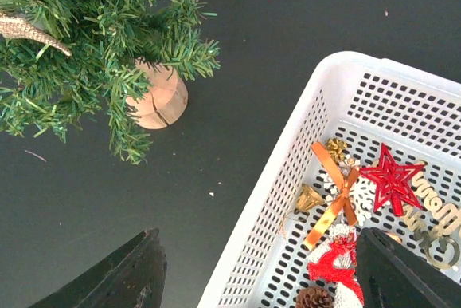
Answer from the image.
Measured against the gold ornament near (335, 145) and the pine cone near (314, 305), the gripper tips sit closer to the pine cone.
The remaining forward travel before the fingers are even with the basket near (363, 100) is 296 mm.
To line the gripper up with the basket near (363, 100), it needs to move 130 mm right.
Ignoring sideways offset, the red star near (392, 177) is ahead of the fingertips along the gripper's axis by 256 mm.
